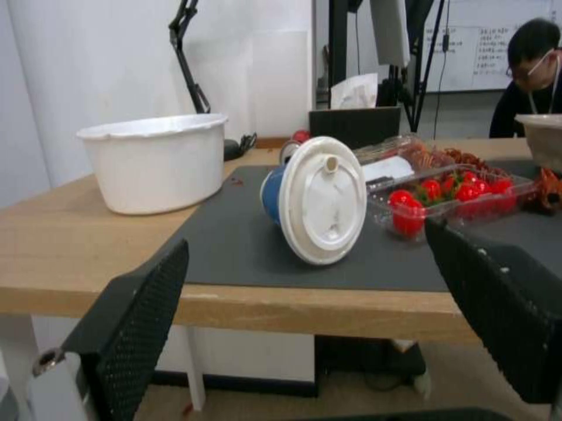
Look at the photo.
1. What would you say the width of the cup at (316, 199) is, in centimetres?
Around 9 cm
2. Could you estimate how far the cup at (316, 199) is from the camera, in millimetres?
Around 248 mm
